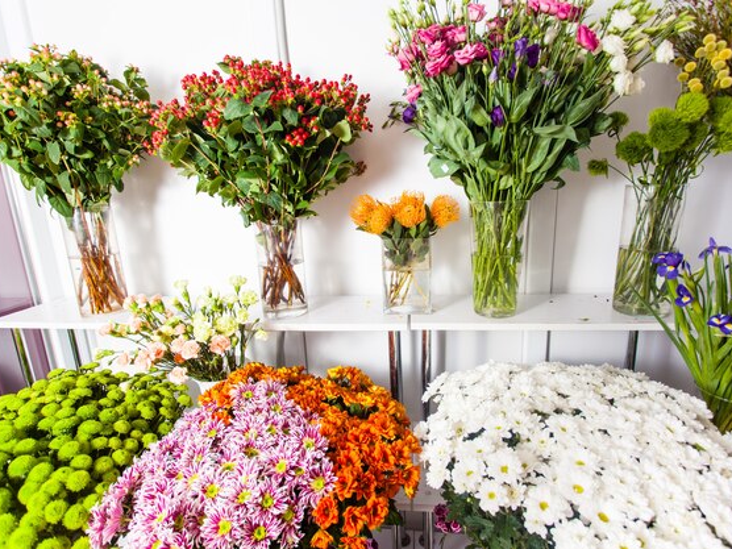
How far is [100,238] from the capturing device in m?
0.98

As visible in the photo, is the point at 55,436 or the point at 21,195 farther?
the point at 21,195

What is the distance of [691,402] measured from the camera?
2.17 ft

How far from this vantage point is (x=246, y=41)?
0.92 metres

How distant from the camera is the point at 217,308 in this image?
0.86m

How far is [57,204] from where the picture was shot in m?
0.91

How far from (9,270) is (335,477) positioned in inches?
51.6

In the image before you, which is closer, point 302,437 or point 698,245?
point 302,437

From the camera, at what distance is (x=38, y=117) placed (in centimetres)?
81

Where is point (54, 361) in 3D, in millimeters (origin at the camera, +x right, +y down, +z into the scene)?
(-981, 274, 1255)

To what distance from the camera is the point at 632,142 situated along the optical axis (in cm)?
72

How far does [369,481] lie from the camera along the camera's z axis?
1.90 feet

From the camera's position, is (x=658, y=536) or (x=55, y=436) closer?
(x=658, y=536)

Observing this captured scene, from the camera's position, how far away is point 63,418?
704 millimetres

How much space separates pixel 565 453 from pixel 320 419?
374 mm

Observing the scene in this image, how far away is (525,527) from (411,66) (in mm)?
745

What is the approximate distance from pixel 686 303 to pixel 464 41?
1.95 feet

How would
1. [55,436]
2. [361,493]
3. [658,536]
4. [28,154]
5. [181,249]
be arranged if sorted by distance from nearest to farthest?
[658,536] → [361,493] → [55,436] → [28,154] → [181,249]

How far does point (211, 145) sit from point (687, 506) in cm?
93

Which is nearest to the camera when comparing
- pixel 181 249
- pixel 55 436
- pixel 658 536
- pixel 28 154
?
pixel 658 536

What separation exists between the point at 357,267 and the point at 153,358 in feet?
1.66

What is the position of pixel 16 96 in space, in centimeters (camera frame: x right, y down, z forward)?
(-69, -35, 79)

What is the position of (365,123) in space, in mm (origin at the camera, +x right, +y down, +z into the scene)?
(-1, -310, 806)
